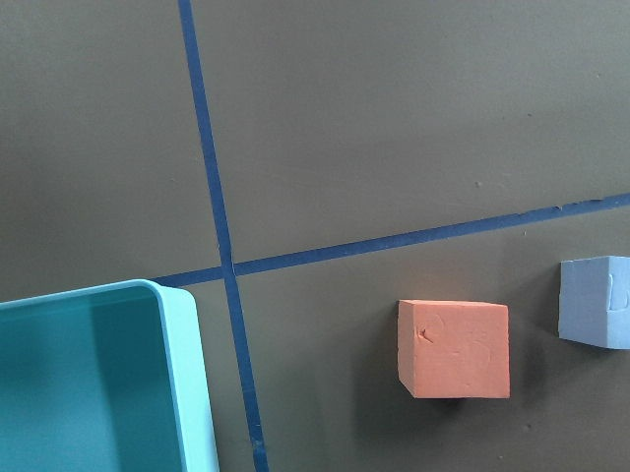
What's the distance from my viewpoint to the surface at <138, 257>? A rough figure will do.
358 millimeters
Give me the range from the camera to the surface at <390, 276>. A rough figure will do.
360 millimeters
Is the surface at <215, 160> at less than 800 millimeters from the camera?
yes
